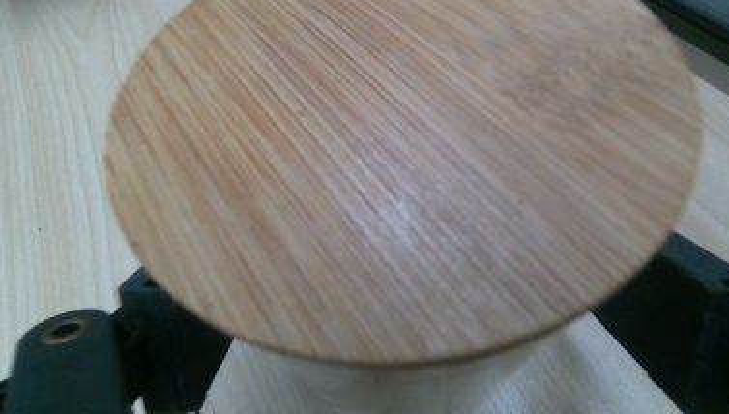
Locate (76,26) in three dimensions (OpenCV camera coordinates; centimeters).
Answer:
(-14.6, -9.2, 21.4)

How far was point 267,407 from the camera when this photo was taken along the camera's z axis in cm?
11.1

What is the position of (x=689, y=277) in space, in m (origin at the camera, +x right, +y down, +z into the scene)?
(0.050, 0.011, 0.063)

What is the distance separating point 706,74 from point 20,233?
25.8cm

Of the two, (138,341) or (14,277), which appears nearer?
(138,341)

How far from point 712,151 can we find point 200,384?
16.6 cm

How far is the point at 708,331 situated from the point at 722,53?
151 millimetres

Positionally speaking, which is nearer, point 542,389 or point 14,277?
point 542,389

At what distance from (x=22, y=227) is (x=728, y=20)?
267mm

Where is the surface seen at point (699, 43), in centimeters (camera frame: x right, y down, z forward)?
(13.3, -6.5, 16.0)

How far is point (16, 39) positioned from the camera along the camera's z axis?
212 millimetres

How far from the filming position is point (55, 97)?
186 mm

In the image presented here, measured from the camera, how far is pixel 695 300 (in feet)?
0.205

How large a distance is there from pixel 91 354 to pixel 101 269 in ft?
0.308

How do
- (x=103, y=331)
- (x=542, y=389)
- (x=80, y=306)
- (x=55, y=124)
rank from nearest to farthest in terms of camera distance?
(x=103, y=331), (x=542, y=389), (x=80, y=306), (x=55, y=124)

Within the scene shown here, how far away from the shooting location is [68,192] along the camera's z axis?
157 millimetres

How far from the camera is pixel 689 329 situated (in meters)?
0.064

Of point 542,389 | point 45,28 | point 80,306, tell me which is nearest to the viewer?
point 542,389

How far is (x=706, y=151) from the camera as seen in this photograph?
0.137 meters

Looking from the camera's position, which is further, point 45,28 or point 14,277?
point 45,28

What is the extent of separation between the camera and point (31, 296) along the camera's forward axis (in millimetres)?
136

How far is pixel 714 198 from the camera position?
127 millimetres

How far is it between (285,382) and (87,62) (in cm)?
17.7
